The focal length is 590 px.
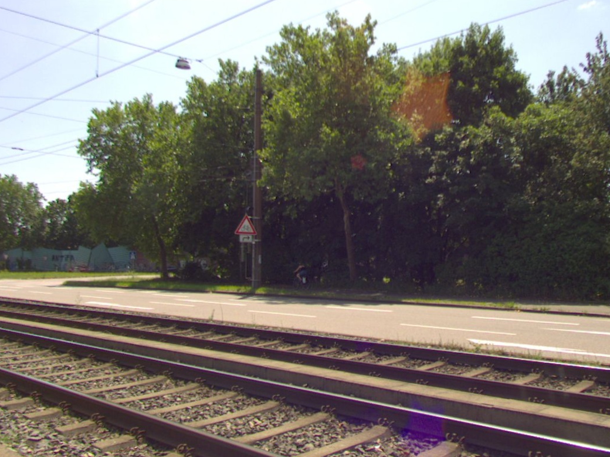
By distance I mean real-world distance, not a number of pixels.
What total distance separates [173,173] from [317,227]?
35.0ft

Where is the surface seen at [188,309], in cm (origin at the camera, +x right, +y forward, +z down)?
(-382, 1976, 262)

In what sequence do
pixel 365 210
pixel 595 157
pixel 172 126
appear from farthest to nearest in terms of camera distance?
pixel 172 126 → pixel 365 210 → pixel 595 157

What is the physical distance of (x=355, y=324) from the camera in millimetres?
14366

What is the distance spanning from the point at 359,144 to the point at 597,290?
13294 millimetres

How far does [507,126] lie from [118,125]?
3356 cm

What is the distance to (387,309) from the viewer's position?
20.5 m

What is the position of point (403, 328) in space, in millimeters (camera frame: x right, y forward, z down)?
(2229, 13040, 2216)

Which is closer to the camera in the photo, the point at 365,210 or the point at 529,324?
the point at 529,324

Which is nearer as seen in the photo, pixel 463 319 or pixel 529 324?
pixel 529 324

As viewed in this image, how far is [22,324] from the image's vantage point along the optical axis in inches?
491

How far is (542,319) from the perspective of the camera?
53.1 ft

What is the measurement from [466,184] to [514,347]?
54.5 feet

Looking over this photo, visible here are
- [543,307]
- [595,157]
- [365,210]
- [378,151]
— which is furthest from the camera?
[365,210]

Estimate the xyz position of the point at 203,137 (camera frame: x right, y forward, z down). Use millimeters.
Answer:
(-6793, 40472, -5959)

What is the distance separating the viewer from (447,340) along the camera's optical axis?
10916 millimetres

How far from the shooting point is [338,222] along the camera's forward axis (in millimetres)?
35966

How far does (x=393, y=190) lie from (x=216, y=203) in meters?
18.5

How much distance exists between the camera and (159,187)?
138ft

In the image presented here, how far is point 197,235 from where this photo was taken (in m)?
44.0

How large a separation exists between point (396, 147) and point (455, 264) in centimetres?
631

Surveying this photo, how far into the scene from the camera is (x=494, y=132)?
25099 mm

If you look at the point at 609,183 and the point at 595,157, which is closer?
the point at 595,157
